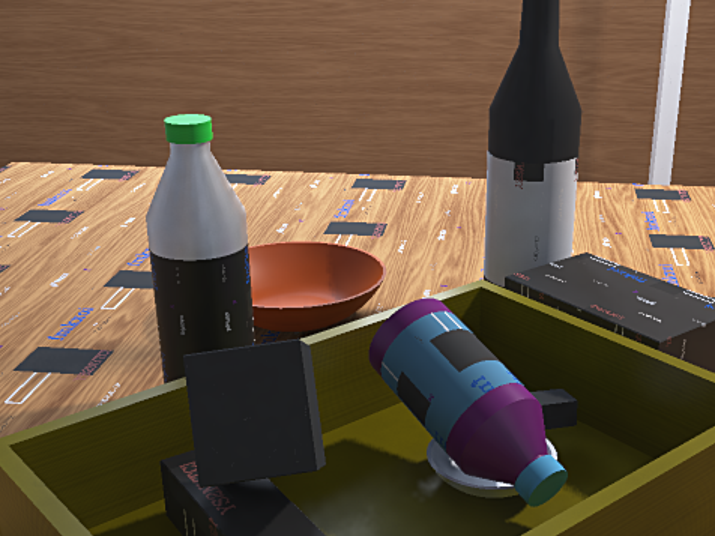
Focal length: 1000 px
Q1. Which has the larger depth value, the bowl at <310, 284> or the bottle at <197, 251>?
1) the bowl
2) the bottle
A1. 1)

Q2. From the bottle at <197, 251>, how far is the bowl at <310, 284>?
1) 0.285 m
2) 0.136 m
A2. 1)

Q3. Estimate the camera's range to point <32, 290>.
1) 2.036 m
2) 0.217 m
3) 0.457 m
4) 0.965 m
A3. 4)

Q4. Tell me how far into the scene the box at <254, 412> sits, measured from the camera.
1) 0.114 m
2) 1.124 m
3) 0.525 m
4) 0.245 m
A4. 3)

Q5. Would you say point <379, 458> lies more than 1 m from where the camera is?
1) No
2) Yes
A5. 1)

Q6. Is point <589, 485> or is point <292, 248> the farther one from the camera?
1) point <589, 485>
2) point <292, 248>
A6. 2)

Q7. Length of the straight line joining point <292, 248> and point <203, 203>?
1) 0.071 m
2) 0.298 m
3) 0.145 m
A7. 2)

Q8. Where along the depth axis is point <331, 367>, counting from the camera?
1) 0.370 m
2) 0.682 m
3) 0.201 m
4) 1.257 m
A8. 2)

